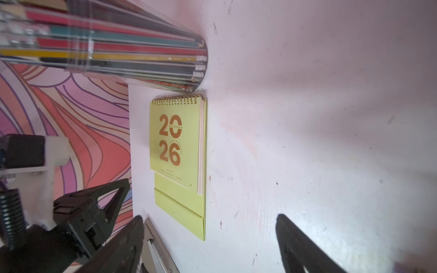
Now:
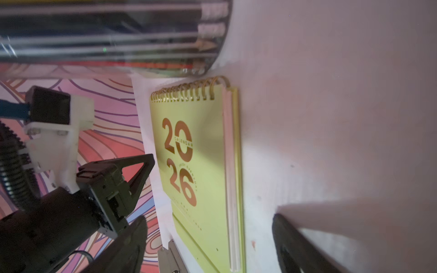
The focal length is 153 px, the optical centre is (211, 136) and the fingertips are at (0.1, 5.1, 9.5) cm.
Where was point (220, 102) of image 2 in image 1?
[199, 104]
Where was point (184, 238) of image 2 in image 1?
[163, 202]
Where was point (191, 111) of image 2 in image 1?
[183, 109]
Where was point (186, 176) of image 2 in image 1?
[174, 147]
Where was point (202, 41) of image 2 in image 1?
[193, 78]
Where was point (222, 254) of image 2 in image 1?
[193, 186]
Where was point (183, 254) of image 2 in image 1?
[158, 222]
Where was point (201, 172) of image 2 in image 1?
[185, 141]
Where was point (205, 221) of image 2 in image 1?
[185, 173]
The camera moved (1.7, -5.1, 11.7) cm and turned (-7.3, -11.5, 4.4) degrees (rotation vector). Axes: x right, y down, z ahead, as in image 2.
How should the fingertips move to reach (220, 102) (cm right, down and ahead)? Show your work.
Match in image 1: (199, 104)
Lens distortion: small, but non-square pixels can throw off triangulation
Depth by eye ≈ 9.8 cm
Right of the camera = (x − centre x) × depth / focal length = (220 − 211) × 9.8 / 153 = 0.6 cm
Down from the camera = (y − centre y) × depth / focal length = (102 − 136) × 9.8 / 153 = -2.2 cm
From the fingertips = (right, down, depth) − fingertips = (0.6, -2.2, 9.8) − (0.1, 5.1, 9.5) = (0.5, -7.3, 0.3) cm
Is that point where the fingertips would close? no
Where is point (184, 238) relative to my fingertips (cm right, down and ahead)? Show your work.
Match in image 1: (163, 202)
Lens distortion: small
With the camera's turn undone = (163, 202) rotated by (7.3, 11.5, -4.4) degrees = (201, 180)
Shift in y = 180 − 238 = -58 px
Pixels from centre = 180 − 136 = 44 px
Depth = (focal length × move down − pixels from centre × move ahead) / shift = (153 × (-5.1) − 44 × 11.7) / (-58) = (-780.3 − 514.8) / (-58) = -1295.1 / (-58) = 22.3 cm
Right of the camera ≈ -3.8 cm
Down from the camera ≈ 13.8 cm
From the fingertips = (right, down, depth) − fingertips = (-3.8, 13.8, 22.3) − (0.1, 5.1, 9.5) = (-3.9, 8.7, 12.8) cm
Is that point where the fingertips would close? no
